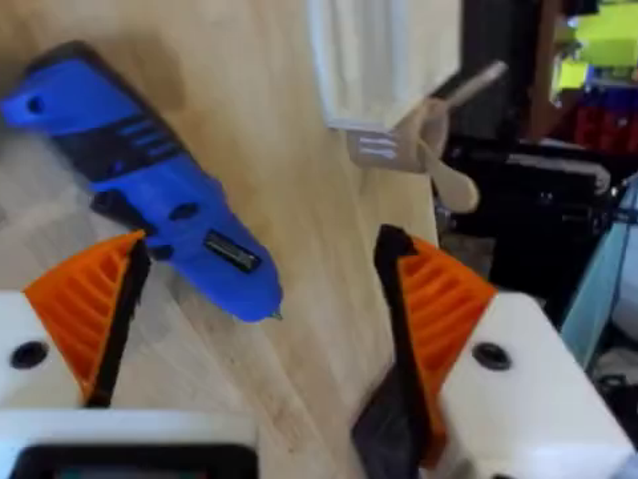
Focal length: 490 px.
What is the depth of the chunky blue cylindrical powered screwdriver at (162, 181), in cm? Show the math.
Physical size ≈ 4.6 cm
Endpoints: (121, 222), (190, 154)
Size in the image = √((190 − 121)² + (222 − 154)²) = 97 px
Distance from the camera = focal length × physical size ÷ size in the image = 490 × 4.6 ÷ 97 = 23.2 cm
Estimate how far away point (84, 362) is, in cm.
12.2
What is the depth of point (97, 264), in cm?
15.8
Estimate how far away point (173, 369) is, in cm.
31.9
